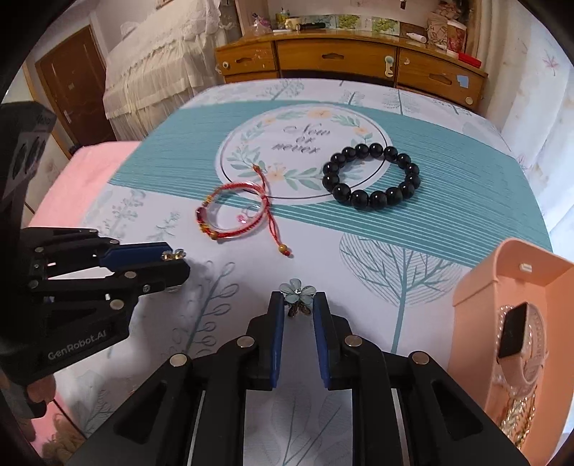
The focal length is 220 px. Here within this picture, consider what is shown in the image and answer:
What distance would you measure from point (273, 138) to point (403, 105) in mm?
224

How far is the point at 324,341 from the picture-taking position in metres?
0.077

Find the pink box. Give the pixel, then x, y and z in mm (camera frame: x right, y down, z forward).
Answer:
(477,283), at (109, 23, 98)

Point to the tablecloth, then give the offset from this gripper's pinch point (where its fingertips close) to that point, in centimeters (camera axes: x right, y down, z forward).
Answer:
[413,229], offset (9.2, -4.9, 2.9)

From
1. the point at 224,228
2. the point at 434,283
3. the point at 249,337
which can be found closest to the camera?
the point at 249,337

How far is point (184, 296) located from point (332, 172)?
16.1 centimetres

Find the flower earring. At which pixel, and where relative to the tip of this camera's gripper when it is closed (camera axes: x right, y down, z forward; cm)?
(296, 291), offset (-0.1, -1.0, -0.5)

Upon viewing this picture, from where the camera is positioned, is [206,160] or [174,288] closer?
[174,288]

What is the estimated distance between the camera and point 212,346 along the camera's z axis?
13.0cm

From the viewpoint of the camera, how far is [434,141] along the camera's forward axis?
0.712ft

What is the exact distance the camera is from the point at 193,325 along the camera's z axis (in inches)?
5.48

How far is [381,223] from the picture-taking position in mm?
164

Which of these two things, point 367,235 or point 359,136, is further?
point 359,136

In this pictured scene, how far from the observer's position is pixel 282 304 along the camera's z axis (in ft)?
0.353

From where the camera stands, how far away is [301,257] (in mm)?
158

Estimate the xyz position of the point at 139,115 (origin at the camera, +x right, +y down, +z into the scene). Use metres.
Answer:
(-1.166, -0.973, 1.104)

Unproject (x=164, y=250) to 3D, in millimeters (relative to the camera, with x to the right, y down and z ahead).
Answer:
(-98, 4, 142)

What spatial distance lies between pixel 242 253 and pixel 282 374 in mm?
93

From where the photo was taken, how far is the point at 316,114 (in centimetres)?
26.4

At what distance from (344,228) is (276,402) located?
0.132m
